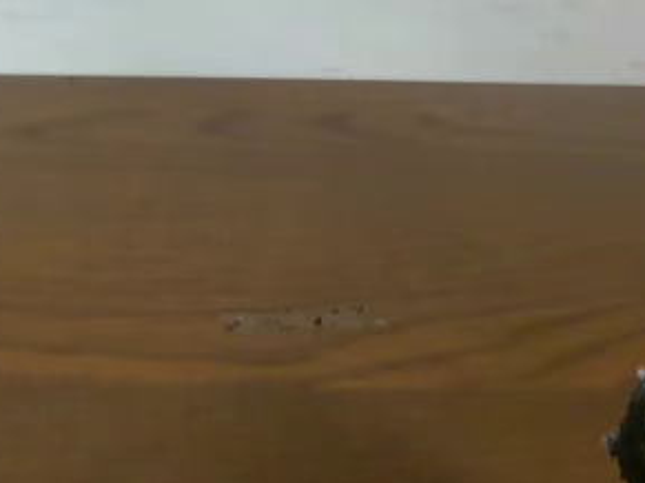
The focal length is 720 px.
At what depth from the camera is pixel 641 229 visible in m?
0.46

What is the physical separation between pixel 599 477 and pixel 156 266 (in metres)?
0.23

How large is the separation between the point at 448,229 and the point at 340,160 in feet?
0.32

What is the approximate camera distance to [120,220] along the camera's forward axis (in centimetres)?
41.9

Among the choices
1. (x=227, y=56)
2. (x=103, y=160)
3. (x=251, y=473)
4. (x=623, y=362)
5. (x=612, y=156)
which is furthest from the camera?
(x=227, y=56)

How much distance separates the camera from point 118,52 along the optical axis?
22.62 inches

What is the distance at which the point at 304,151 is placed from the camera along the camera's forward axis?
0.51 meters

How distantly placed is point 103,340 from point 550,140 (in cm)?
36.5

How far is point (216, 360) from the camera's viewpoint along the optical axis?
1.101 feet

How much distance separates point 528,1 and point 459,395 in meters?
0.38

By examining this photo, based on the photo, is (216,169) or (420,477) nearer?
(420,477)

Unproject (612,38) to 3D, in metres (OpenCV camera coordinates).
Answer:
(0.240, -0.170, 0.620)

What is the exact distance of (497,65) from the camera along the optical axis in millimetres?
621

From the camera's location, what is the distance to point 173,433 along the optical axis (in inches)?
11.76

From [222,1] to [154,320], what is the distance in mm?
312

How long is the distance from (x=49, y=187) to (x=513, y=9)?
0.39m

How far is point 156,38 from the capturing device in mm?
571

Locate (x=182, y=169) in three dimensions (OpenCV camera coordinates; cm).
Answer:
(-9.4, -4.8, 47.4)

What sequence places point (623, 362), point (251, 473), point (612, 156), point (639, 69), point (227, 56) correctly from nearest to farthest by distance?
point (251, 473), point (623, 362), point (612, 156), point (227, 56), point (639, 69)

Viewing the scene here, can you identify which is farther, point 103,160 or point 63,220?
point 103,160

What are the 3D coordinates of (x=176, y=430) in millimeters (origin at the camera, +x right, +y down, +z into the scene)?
(-62, 79, 300)

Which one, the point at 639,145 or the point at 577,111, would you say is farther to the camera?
the point at 577,111

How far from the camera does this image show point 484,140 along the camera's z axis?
540mm
